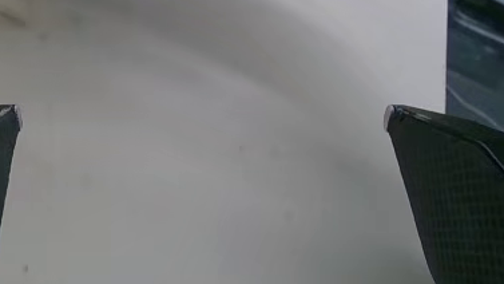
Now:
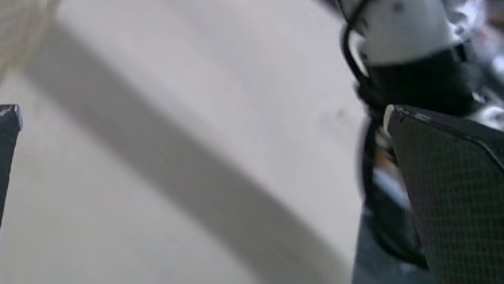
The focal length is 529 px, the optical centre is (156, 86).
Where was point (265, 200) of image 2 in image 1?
[336, 42]
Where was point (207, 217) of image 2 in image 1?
[277, 75]
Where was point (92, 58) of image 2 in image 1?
out of view
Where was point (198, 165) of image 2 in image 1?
[258, 27]
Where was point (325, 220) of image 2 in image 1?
[407, 46]
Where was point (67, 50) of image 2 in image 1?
out of view
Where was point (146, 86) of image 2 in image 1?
out of view
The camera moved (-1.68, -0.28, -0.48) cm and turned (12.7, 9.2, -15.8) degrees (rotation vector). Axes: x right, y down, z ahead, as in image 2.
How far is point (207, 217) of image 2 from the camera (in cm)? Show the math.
In image 1: (277, 75)
Lens distortion: small
Corrected for the turn = (277, 75) rotated by (-12.7, -9.2, 15.8) degrees = (175, 214)
Disparity in x = 175 - 207 = -32 px
Pixels from centre = 175 - 156 = 19 px
Depth = (focal length * move right - pixels from centre * move ahead) / disparity = (529 * (-1.68) - 19 * (-0.48)) / (-32) = (-888.72 - (-9.12)) / (-32) = -879.6 / (-32) = 27.5 cm
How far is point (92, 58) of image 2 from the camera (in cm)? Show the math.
In image 1: out of view, so can't triangulate
Depth: about 31.2 cm
